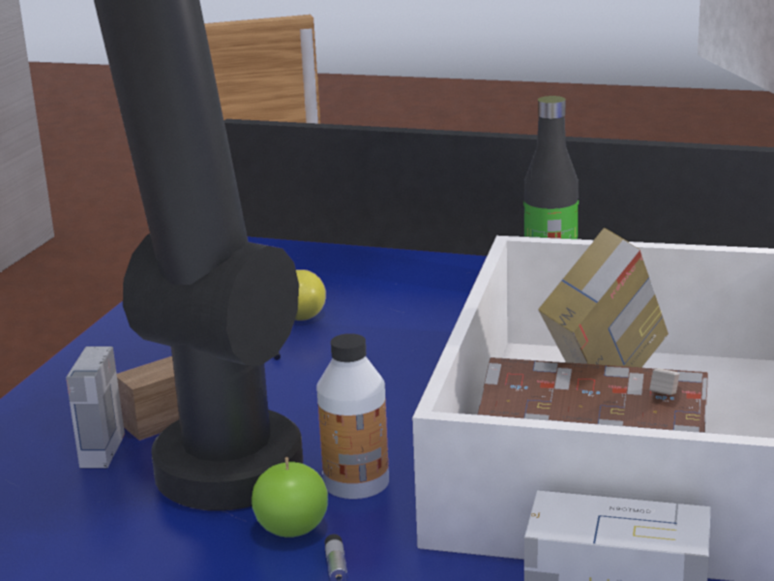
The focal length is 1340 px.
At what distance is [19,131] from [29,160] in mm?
103

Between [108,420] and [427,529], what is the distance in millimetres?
334

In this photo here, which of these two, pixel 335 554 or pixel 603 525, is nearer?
pixel 603 525

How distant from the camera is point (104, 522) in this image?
1143 millimetres

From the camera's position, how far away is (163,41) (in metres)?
0.987

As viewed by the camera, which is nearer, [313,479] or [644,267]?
[313,479]

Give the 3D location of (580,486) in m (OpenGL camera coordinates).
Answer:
(0.148, -0.151, -1.029)

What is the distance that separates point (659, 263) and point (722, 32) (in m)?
4.780

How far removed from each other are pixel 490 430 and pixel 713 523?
0.598 feet

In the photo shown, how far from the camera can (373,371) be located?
1.142 metres

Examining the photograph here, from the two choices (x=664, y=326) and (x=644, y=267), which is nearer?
(x=644, y=267)

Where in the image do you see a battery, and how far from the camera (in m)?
(336, 558), 1.054 m

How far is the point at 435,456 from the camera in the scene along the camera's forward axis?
41.32 inches

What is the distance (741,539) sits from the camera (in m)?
1.014

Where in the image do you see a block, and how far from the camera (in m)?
(664, 382), 1.126 m

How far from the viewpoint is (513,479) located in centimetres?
104.1

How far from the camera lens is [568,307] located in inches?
45.13

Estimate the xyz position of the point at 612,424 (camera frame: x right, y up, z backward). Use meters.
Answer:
(0.190, -0.112, -1.123)

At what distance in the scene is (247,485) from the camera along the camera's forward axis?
1.142 metres
